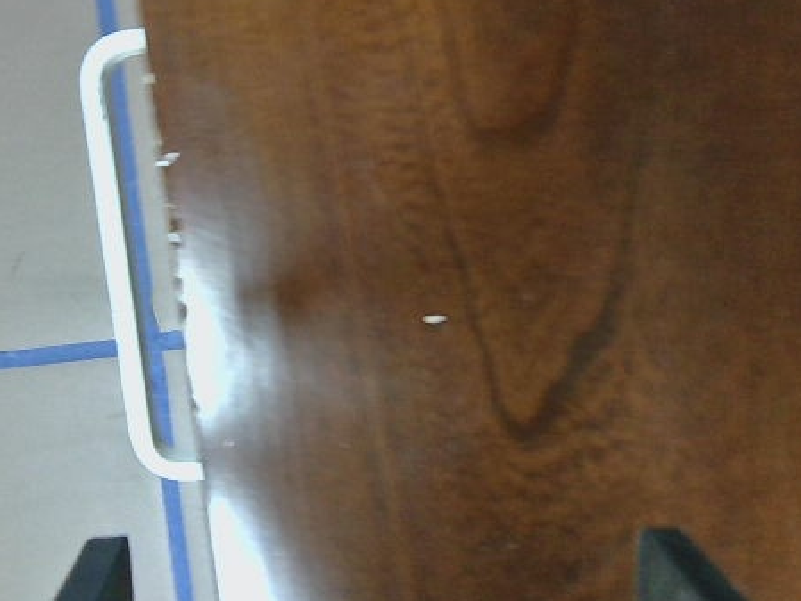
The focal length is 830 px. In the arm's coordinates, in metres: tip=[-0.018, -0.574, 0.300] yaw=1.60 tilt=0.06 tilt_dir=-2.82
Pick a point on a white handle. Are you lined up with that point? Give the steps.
White handle: at (134, 386)
Where the gripper would land: (364, 426)
Gap right in the picture ≈ -0.096 m
Gap up in the picture ≈ -0.008 m, ignoring height (the point only appears above the landing spot because of the viewpoint)
Picture right, in the arm's axes = (cos(yaw), sin(yaw)) = (cos(1.60), sin(1.60)) = (-0.029, 1.000)
Picture up, in the arm's axes = (-sin(yaw), cos(yaw)) = (-1.000, -0.029)
Move = gap right * picture right + gap up * picture up = -0.096 * (-0.029, 1.000) + (-0.008) * (-1.000, -0.029) = (0.011, -0.096) m
Target = tip + move = (-0.018, -0.574) + (0.011, -0.096) = (-0.007, -0.670) m
Distance to move = sqrt(0.011^2 + (-0.096)^2) = 0.097 m
Lined up (within 0.02 m)? 0.097 >= 0.02, so no
